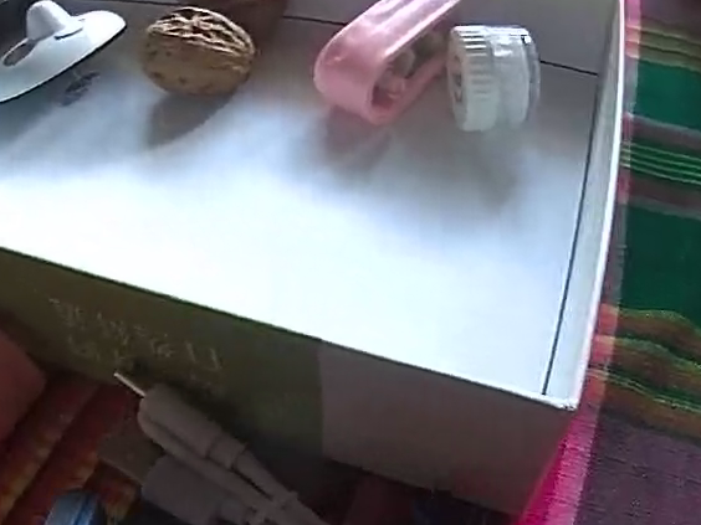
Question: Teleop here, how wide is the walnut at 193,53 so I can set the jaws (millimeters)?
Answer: 30 millimeters

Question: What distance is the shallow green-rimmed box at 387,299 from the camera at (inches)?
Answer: 6.2 inches

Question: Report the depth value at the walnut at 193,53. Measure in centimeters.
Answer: 18.9 centimeters

